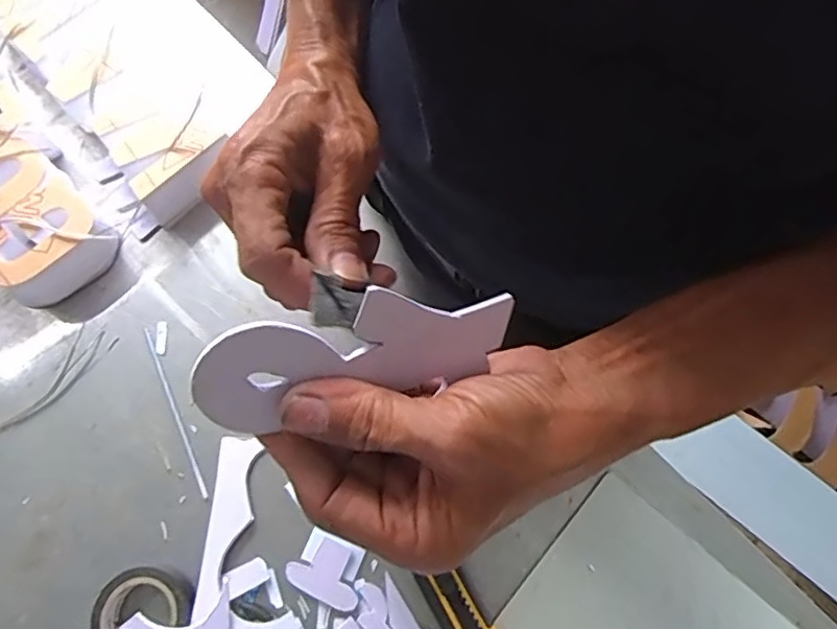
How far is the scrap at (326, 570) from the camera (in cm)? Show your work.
Opposite edges: (327, 537), (327, 606)
True size ≈ 4.5 cm
Size in the image = 606 - 537 = 69 px
Focal length ≈ 620 px
Distance from the camera = focal length × true size / size in the image = 620 × 4.5 / 69 = 40.4 cm
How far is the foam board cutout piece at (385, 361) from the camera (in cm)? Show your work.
Opposite edges: (190, 391), (514, 301)
True size ≈ 12.3 cm
Size in the image = √((514 - 190)² + (391 - 301)²) = 336 px
Distance from the camera = focal length × true size / size in the image = 620 × 12.3 / 336 = 22.7 cm
